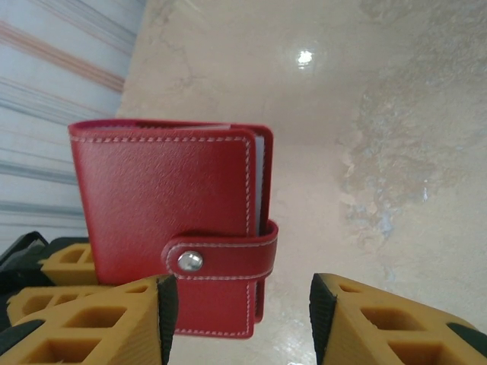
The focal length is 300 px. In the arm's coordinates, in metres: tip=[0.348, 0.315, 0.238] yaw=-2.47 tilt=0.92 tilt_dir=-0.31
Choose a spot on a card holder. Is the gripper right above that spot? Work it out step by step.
Card holder: pixel (171, 220)
Going straight down, the gripper lands at: (392, 268)
Gap right in the image ≈ -0.033 m
Gap up in the image ≈ 0.023 m
Image right, in the arm's axes = (cos(yaw), sin(yaw)) = (cos(-2.47), sin(-2.47)) = (-0.783, -0.622)
Image up, in the arm's axes = (-sin(yaw), cos(yaw)) = (0.622, -0.783)
Move = gap right × image right + gap up × image up = -0.033 × (-0.783, -0.622) + 0.023 × (0.622, -0.783) = (0.040, 0.003) m
Goal = tip + move = (0.348, 0.315) + (0.040, 0.003) = (0.388, 0.318) m
Distance to move = √(0.040² + 0.003²) = 0.040 m
Lined up (within 0.02 m)? 0.040 ≥ 0.02, so no
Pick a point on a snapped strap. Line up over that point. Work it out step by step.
Snapped strap: pixel (221, 255)
Going straight down, the gripper lands at: (392, 268)
Gap right in the image ≈ -0.023 m
Gap up in the image ≈ 0.010 m
Image right, in the arm's axes = (cos(yaw), sin(yaw)) = (cos(-2.47), sin(-2.47)) = (-0.783, -0.622)
Image up, in the arm's axes = (-sin(yaw), cos(yaw)) = (0.622, -0.783)
Move = gap right × image right + gap up × image up = -0.023 × (-0.783, -0.622) + 0.010 × (0.622, -0.783) = (0.024, 0.006) m
Goal = tip + move = (0.348, 0.315) + (0.024, 0.006) = (0.372, 0.321) m
Distance to move = √(0.024² + 0.006²) = 0.025 m
Lined up before moving (within 0.02 m)? 0.025 ≥ 0.02, so no
